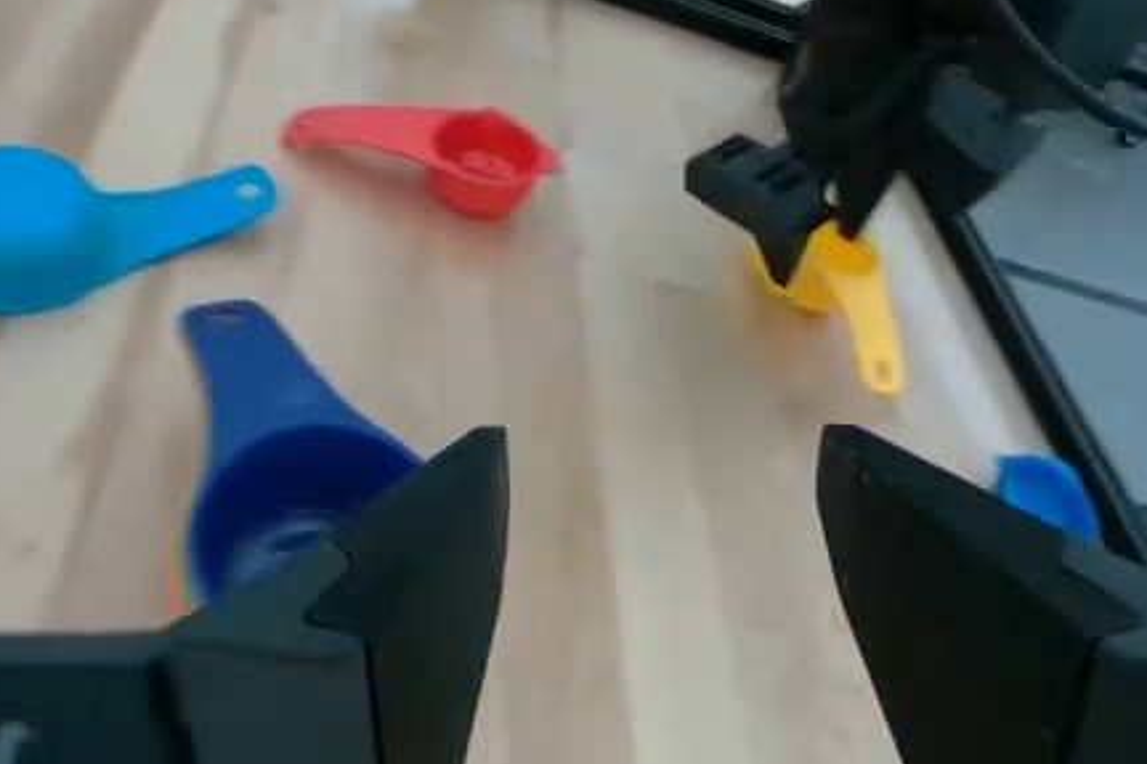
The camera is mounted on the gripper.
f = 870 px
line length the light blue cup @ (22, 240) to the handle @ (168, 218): 6.2 centimetres
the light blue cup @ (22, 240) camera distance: 29.8 centimetres
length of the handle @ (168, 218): 6.3 centimetres
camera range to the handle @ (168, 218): 35.3 centimetres
